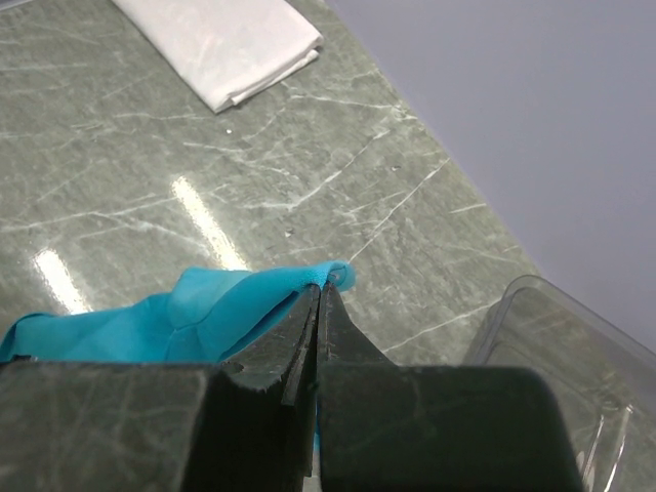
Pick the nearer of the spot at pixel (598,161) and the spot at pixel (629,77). Going with the spot at pixel (629,77).
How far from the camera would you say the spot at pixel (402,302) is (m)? Its depth is about 0.561 m.
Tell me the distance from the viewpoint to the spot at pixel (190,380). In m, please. Looks like 0.033 m.
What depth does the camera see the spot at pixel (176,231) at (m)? Roughly 0.532 m from the viewpoint.
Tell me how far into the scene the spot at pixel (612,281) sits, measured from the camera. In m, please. Roughly 0.522 m.
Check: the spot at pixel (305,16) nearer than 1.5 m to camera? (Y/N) Y
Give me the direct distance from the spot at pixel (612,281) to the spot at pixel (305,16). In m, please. The distance is about 0.615 m.
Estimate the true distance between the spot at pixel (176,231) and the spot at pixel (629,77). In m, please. It comes to 0.537 m.
